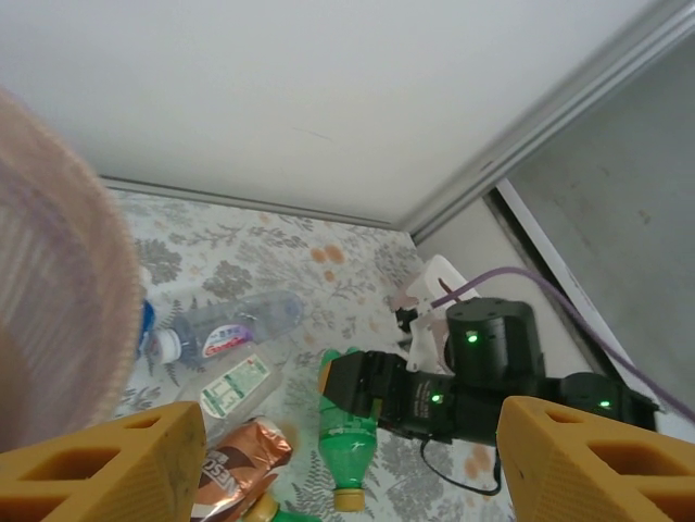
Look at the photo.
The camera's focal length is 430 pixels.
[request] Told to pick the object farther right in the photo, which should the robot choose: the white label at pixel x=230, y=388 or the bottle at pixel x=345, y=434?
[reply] the bottle
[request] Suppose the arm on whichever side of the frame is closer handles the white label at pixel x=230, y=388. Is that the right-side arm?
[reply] no
